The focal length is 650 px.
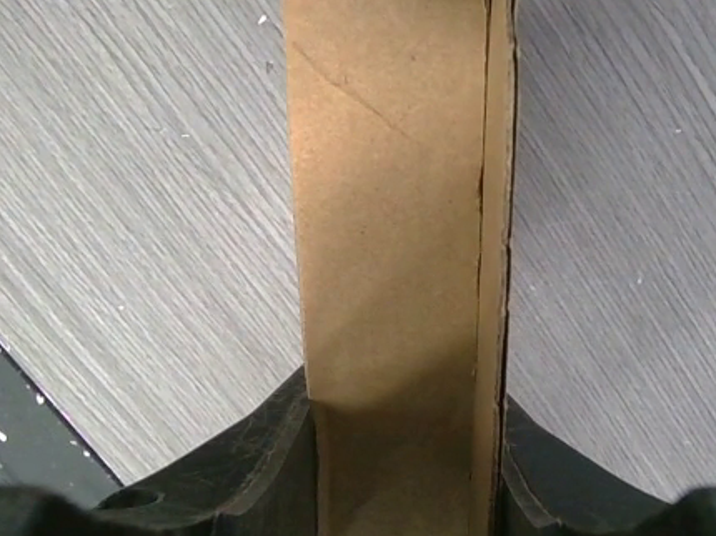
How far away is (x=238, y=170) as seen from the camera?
0.800 feet

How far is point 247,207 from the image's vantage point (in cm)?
24.7

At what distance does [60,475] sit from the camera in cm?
29.8

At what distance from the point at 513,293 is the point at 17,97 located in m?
0.196

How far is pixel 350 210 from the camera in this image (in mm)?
100

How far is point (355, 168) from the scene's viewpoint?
0.098m

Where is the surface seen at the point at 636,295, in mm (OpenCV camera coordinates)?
(101, 10, 229)

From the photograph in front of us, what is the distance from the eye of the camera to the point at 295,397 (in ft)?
0.393

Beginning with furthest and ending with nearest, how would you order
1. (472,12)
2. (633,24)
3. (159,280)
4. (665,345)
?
(159,280)
(665,345)
(633,24)
(472,12)

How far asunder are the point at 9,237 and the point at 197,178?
0.084 m

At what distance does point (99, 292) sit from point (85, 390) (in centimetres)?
4.6

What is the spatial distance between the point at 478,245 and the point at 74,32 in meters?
0.201

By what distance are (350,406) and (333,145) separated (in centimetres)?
4.4

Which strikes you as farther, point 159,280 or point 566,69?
point 159,280

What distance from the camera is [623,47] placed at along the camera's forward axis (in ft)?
0.683

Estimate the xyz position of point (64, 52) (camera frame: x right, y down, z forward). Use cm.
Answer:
(-10.4, -7.6, 24.3)

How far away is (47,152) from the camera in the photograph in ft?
0.838

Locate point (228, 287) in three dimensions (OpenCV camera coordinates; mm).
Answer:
(-50, 8, 258)

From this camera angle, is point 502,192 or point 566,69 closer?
point 502,192

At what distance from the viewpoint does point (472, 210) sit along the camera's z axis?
0.097 meters

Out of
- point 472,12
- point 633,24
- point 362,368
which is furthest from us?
point 633,24

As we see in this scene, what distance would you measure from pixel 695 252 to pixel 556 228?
0.162 ft

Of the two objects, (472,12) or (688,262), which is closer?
(472,12)
